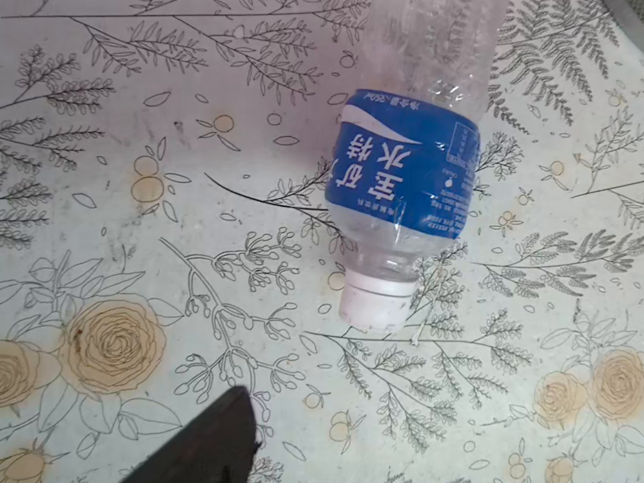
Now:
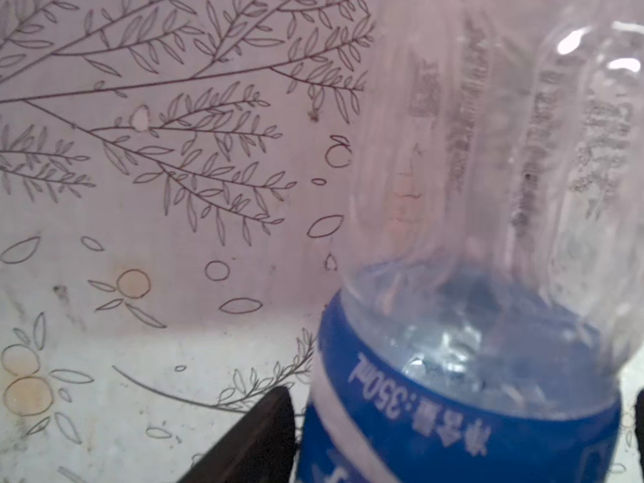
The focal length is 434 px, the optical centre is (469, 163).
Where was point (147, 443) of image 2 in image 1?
[220, 223]
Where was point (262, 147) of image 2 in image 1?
[305, 53]
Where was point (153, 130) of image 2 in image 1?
[245, 38]
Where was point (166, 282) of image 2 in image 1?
[243, 123]
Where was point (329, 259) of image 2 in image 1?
[338, 117]
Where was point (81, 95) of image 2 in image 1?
[206, 16]
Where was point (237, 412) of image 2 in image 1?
[278, 205]
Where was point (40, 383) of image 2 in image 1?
[157, 181]
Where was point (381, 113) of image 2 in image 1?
[370, 42]
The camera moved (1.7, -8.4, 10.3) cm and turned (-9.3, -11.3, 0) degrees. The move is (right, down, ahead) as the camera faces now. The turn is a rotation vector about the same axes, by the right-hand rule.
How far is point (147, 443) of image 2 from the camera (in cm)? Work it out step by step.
Same point in image 1: (220, 223)
Lens distortion: small, but non-square pixels can throw off triangulation
Estimated depth ≈ 12.5 cm
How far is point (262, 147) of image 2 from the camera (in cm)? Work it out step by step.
Same point in image 1: (305, 53)
Lens distortion: small, but non-square pixels can throw off triangulation
Estimated depth ≈ 11.8 cm
